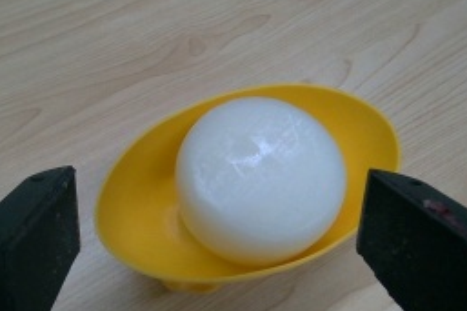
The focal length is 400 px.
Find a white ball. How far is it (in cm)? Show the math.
Pixel: (260, 177)
Edge pixels: (199, 120), (317, 238)
Size in the image = √((317 - 199)² + (238 - 120)²) = 167 px
Physical size ≈ 6.2 cm
Distance from the camera = focal length · physical size / size in the image = 400 · 6.2 / 167 = 14.9 cm
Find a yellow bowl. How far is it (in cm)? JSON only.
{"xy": [149, 211], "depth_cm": 17.1}
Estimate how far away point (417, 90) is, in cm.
24.4
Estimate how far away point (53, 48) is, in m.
0.250
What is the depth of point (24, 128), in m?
0.223
